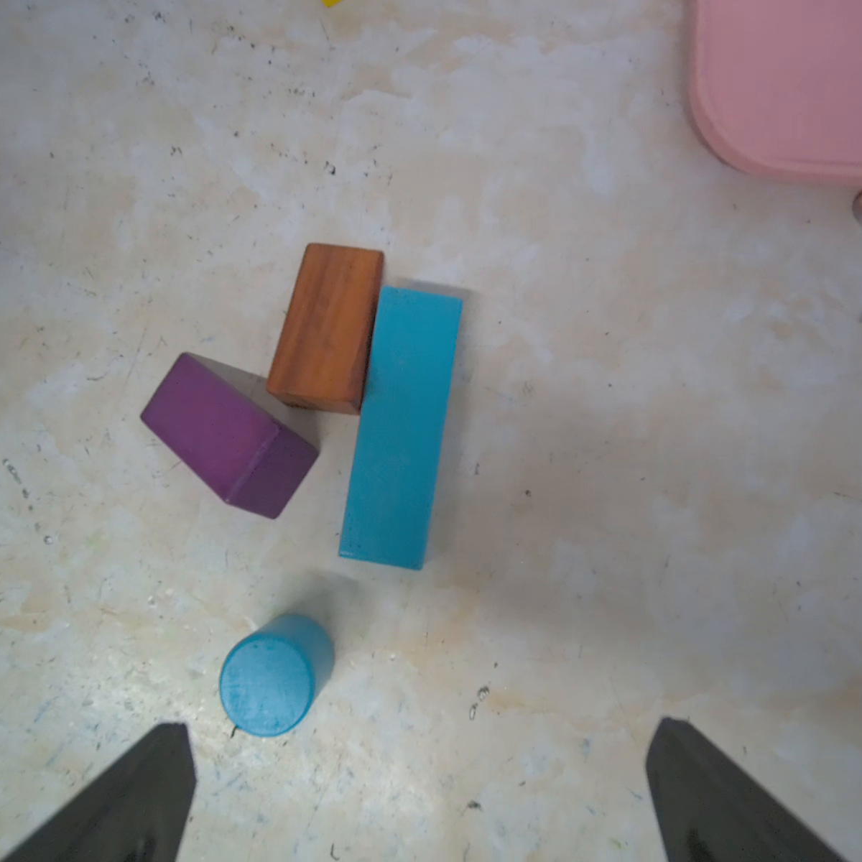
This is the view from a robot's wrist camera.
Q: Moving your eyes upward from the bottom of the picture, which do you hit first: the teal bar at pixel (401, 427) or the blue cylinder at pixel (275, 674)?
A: the blue cylinder
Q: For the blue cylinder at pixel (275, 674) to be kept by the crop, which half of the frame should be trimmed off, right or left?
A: right
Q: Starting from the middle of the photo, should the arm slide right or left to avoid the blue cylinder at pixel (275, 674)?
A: right
